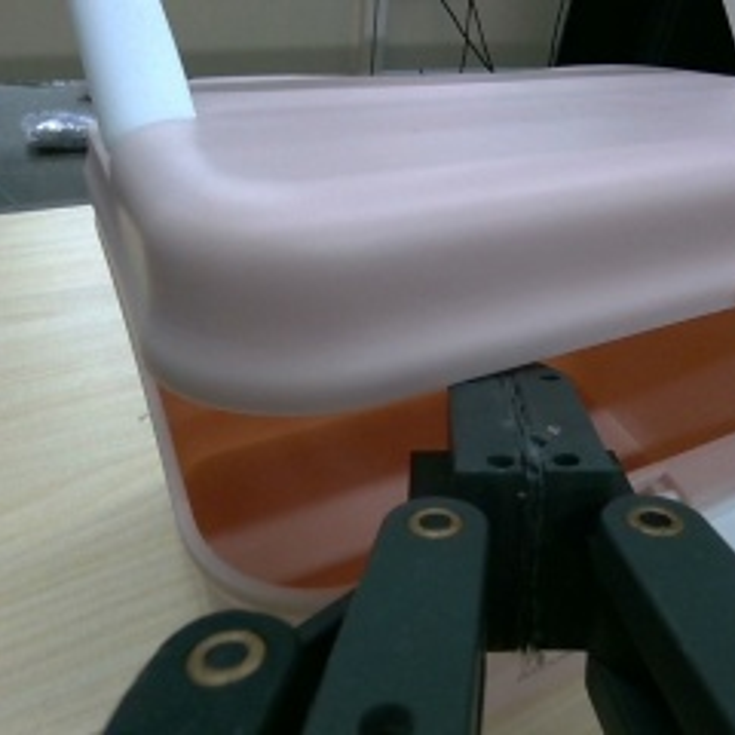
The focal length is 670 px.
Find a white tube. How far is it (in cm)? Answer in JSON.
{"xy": [124, 29], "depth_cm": 10.2}
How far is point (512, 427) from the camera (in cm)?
8.6
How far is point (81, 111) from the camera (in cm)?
187.6
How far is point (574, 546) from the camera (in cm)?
7.9
